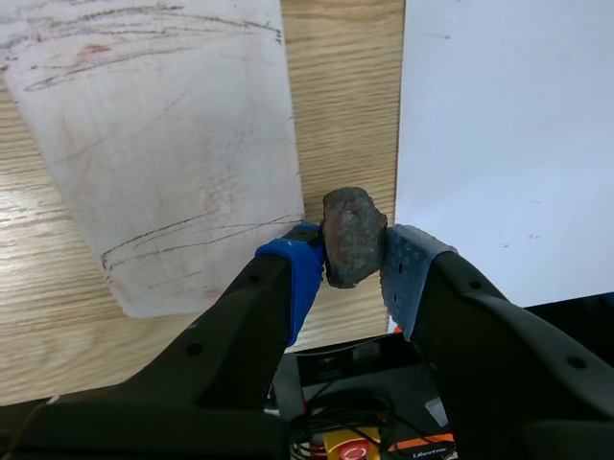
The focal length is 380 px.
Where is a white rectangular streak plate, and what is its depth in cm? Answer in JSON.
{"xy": [163, 145], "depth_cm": 9.6}
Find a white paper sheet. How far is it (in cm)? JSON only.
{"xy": [508, 134], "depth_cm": 12.2}
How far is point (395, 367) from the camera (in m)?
0.403
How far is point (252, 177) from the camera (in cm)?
10.5
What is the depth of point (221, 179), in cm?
10.4
